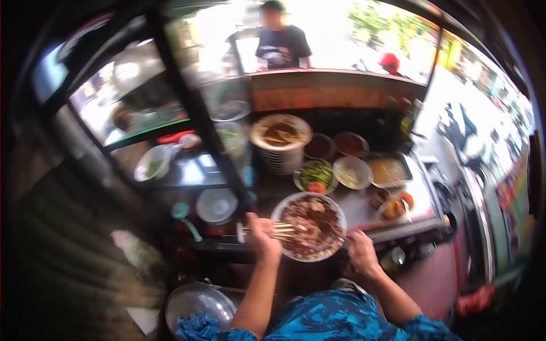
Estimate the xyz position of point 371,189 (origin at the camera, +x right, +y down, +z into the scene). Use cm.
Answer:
(40.7, 6.5, 64.8)

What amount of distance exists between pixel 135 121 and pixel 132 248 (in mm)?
468

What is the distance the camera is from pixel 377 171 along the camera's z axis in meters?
0.639

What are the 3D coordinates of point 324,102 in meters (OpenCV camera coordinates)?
(0.218, -0.311, 0.687)

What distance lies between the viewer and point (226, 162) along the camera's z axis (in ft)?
1.351

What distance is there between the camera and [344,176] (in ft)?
2.175

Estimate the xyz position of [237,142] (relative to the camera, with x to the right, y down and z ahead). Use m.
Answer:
(-0.104, -0.091, 0.490)

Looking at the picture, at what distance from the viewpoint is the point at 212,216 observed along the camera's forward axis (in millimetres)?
600

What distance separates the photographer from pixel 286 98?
0.677 metres

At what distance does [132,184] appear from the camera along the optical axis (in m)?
0.463

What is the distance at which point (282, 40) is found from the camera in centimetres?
101.5

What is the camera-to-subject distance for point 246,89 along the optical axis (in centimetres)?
62.3

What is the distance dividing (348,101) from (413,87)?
33.5 cm

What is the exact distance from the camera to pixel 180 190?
0.647 m
